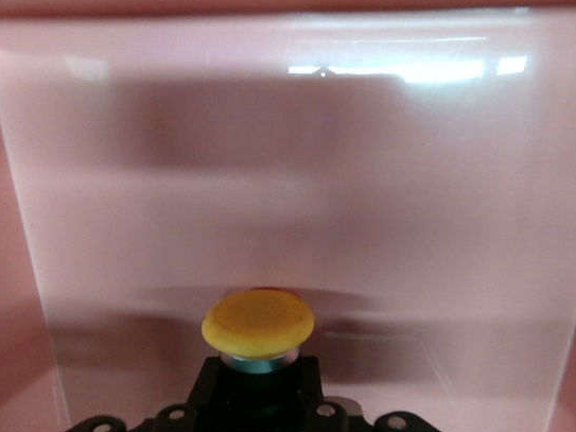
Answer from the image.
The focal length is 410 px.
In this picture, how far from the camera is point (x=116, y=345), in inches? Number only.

6.9

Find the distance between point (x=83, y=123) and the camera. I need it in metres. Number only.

0.148

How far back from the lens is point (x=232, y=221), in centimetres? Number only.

15.2

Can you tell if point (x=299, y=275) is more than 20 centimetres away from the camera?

no

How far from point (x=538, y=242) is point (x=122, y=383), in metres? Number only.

0.179

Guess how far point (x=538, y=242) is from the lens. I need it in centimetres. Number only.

14.1

